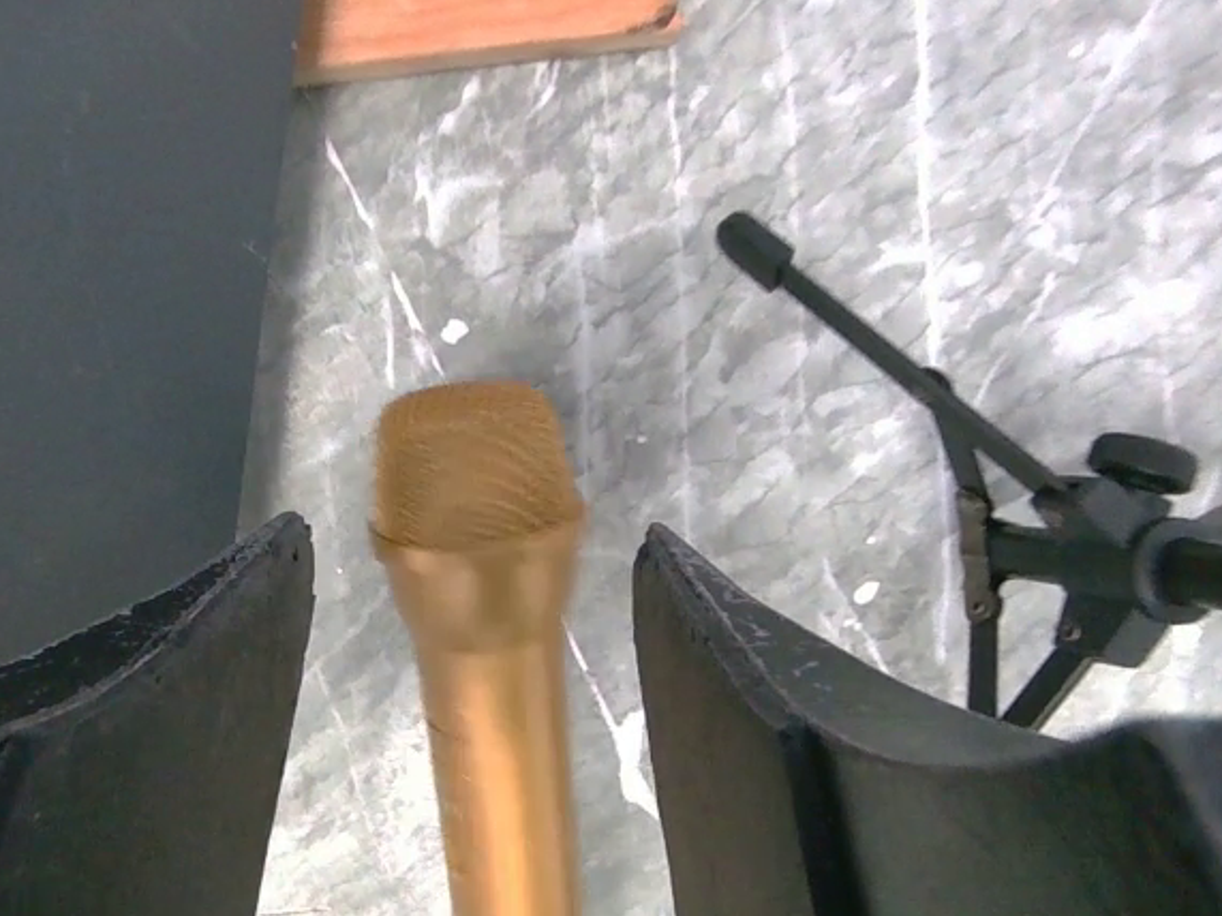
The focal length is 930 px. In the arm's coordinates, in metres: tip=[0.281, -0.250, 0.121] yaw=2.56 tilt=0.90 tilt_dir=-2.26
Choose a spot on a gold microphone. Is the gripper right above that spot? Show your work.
Gold microphone: pixel (491, 536)
Spot straight below the gripper: (457, 518)
Offset right in the picture ≈ 0.006 m
Offset up in the picture ≈ -0.004 m
Picture right, in the arm's axes = (cos(yaw), sin(yaw)) = (cos(2.56), sin(2.56)) = (-0.836, 0.549)
Picture up, in the arm's axes = (-sin(yaw), cos(yaw)) = (-0.549, -0.836)
Move = offset right · picture right + offset up · picture up = 0.006 · (-0.836, 0.549) + (-0.004) · (-0.549, -0.836) = (-0.003, 0.007) m
Target = tip + move = (0.281, -0.250) + (-0.003, 0.007) = (0.278, -0.243) m
Length of the move = √((-0.003)² + 0.007²) = 0.008 m
Lined up (within 0.02 m)? 0.008 < 0.02, so yes
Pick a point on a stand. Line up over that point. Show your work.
Stand: pixel (1146, 568)
Spot straight below the gripper: (457, 518)
Offset right in the picture ≈ 0.144 m
Offset up in the picture ≈ -0.010 m
Picture right, in the arm's axes = (cos(yaw), sin(yaw)) = (cos(2.56), sin(2.56)) = (-0.836, 0.549)
Picture up, in the arm's axes = (-sin(yaw), cos(yaw)) = (-0.549, -0.836)
Move = offset right · picture right + offset up · picture up = 0.144 · (-0.836, 0.549) + (-0.010) · (-0.549, -0.836) = (-0.115, 0.087) m
Target = tip + move = (0.281, -0.250) + (-0.115, 0.087) = (0.166, -0.163) m
Length of the move = √((-0.115)² + 0.087²) = 0.144 m
Lined up to begin with (within 0.02 m)? 0.144 ≥ 0.02, so no
